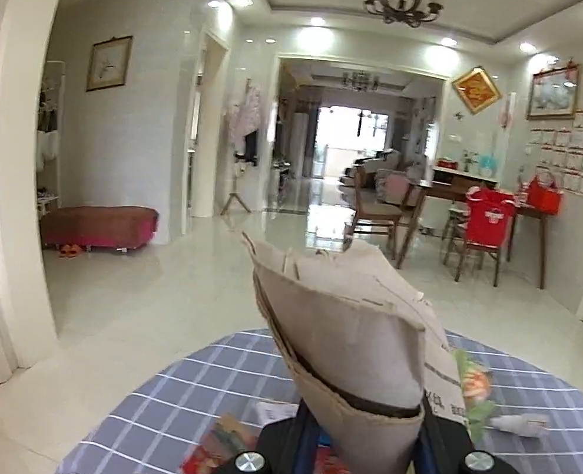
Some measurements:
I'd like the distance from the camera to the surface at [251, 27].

400.0 centimetres

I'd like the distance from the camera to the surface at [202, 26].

291.9 centimetres

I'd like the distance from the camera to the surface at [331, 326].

8.6 centimetres

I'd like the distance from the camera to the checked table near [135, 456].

24.3 centimetres

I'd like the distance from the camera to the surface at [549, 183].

273.7 centimetres

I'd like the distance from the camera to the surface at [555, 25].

218.3 centimetres

